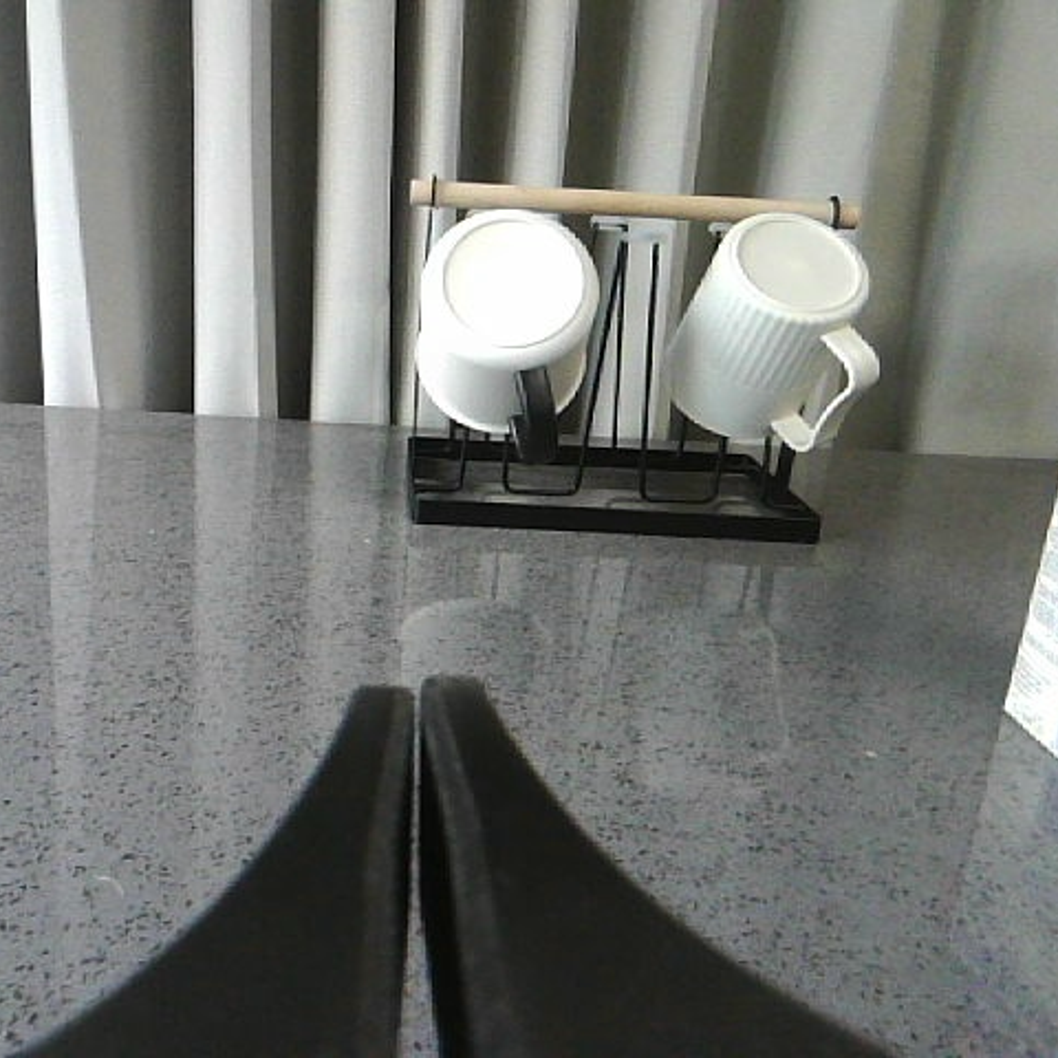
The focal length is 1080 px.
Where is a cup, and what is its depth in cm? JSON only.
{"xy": [763, 331], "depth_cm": 53.0}
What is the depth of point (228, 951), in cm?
6.7
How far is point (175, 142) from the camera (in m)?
0.746
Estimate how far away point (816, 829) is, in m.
0.338
